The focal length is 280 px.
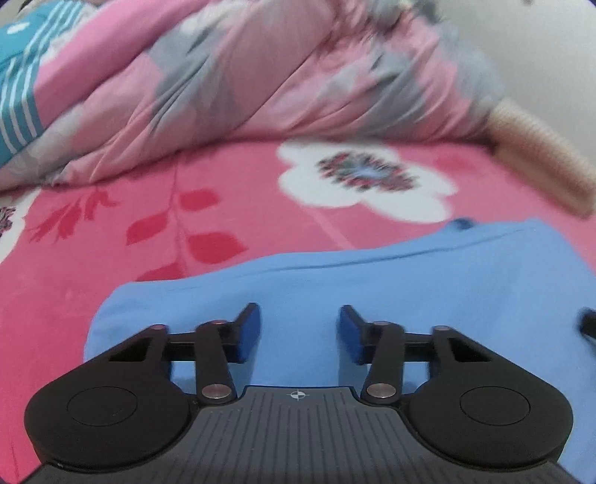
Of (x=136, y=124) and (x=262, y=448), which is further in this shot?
(x=136, y=124)

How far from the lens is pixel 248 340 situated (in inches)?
4.52

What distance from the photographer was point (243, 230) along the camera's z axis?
0.846ft

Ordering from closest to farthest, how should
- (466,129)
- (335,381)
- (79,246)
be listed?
(335,381), (79,246), (466,129)

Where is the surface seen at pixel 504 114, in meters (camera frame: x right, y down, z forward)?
(0.444, -0.281, 0.431)

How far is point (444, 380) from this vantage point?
6.1 centimetres

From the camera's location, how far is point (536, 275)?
0.20 metres

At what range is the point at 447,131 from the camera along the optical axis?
485 mm

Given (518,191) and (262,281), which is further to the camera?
(518,191)

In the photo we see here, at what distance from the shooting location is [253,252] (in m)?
0.23

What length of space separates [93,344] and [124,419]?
0.403 ft

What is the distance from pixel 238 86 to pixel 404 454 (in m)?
0.42

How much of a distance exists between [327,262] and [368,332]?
104 mm

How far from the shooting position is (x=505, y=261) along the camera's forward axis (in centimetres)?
21.1

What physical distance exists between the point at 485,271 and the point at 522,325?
0.196 ft

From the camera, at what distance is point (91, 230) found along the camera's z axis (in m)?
0.24

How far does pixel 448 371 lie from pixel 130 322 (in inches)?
6.80

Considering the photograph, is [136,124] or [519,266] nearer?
[519,266]

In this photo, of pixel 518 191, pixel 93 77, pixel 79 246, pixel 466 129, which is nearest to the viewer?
pixel 79 246

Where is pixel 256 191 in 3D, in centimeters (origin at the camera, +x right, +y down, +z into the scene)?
(-4.8, -6.1, 31.4)

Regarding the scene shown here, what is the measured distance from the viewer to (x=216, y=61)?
12.03 inches

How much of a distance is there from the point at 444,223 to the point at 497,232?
0.06 meters

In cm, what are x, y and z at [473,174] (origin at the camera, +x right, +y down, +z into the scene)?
(30.7, -12.4, 41.2)
